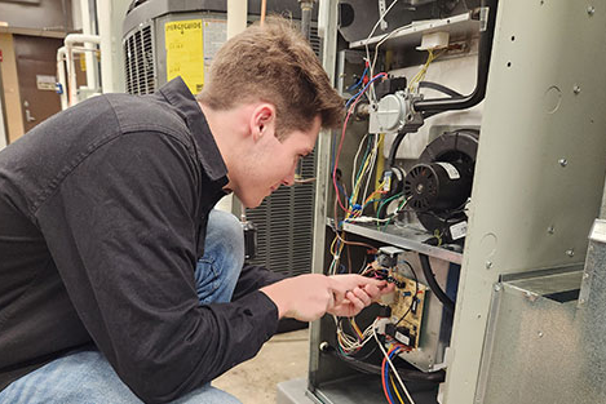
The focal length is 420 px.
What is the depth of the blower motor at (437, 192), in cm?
83.3
